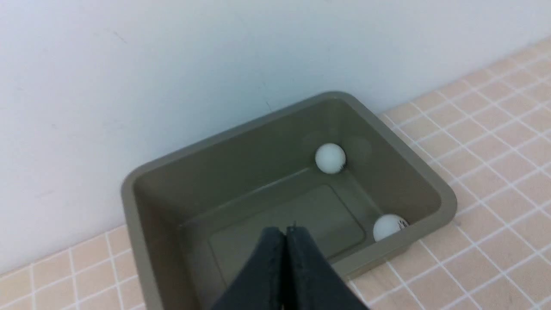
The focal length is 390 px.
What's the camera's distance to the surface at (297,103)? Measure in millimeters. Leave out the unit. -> 486
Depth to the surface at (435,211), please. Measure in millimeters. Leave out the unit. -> 362
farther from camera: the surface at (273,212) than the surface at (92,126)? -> yes
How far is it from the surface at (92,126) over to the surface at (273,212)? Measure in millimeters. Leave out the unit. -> 231
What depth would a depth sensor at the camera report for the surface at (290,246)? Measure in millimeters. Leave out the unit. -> 100
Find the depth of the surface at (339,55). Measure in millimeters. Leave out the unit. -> 493
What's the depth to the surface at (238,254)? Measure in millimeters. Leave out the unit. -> 459
